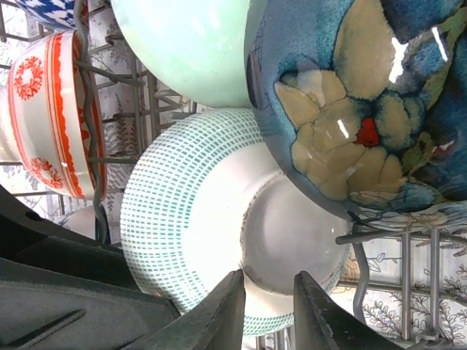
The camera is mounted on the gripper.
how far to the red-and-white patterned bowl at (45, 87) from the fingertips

179mm.

